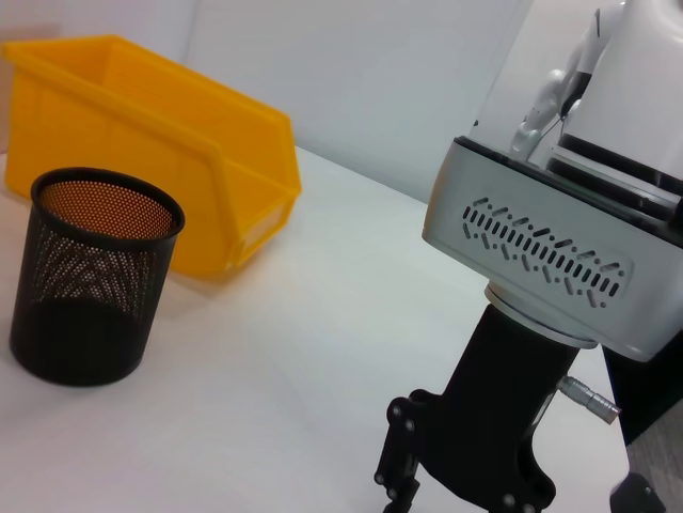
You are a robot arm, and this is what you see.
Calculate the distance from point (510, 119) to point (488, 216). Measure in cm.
232.3 centimetres
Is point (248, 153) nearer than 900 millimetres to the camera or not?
Yes
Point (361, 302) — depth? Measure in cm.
58.1 centimetres
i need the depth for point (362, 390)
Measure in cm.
47.2 centimetres
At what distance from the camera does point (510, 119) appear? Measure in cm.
243.1 centimetres
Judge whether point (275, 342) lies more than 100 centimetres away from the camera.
No
